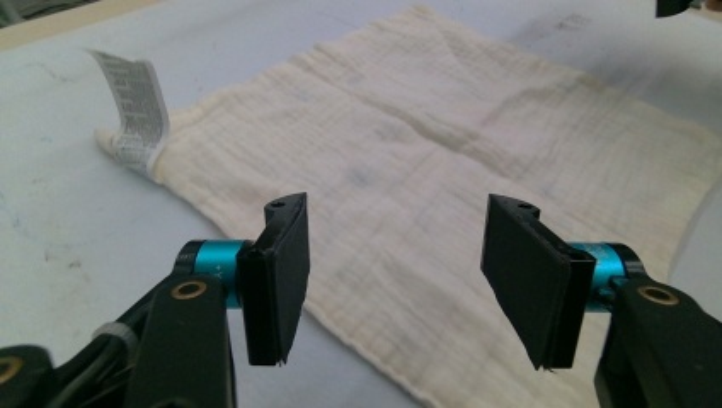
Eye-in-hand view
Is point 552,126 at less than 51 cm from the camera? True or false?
True
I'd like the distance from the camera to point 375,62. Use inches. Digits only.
12.1
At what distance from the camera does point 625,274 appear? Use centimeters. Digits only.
7.6
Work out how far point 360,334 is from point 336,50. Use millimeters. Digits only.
239
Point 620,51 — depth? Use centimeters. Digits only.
35.3
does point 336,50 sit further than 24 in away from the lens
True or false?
False
